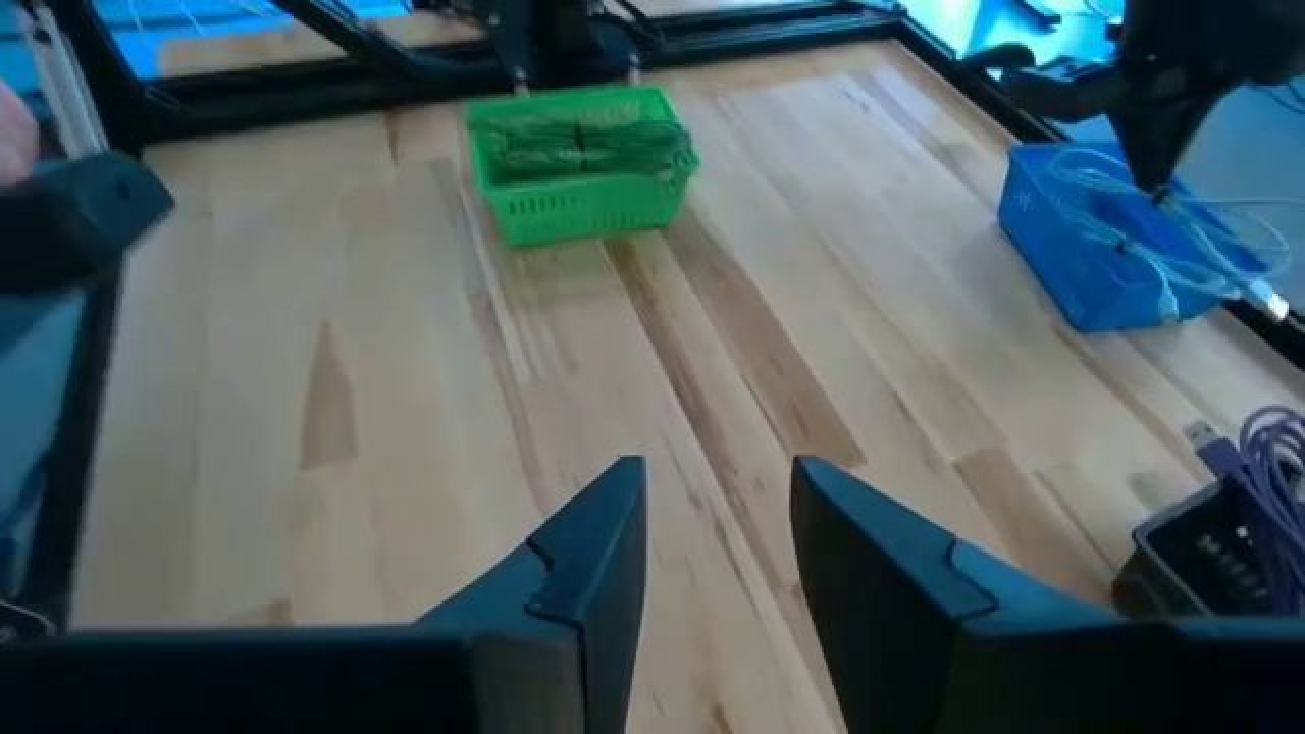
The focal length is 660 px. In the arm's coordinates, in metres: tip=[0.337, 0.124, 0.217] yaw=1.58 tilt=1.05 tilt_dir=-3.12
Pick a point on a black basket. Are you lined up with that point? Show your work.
Black basket: at (1189, 573)
Where the gripper would land, going straight down: below the picture
Offset right in the picture ≈ 0.227 m
Offset up in the picture ≈ 0.064 m
Picture right, in the arm's axes = (cos(yaw), sin(yaw)) = (cos(1.58), sin(1.58)) = (-0.009, 1.000)
Picture up, in the arm's axes = (-sin(yaw), cos(yaw)) = (-1.000, -0.009)
Move = offset right × picture right + offset up × picture up = 0.227 × (-0.009, 1.000) + 0.064 × (-1.000, -0.009) = (-0.066, 0.226) m
Goal = tip + move = (0.337, 0.124) + (-0.066, 0.226) = (0.271, 0.350) m
Distance to move = √((-0.066)² + 0.226²) = 0.235 m
Lined up (within 0.02 m)? 0.235 ≥ 0.02, so no
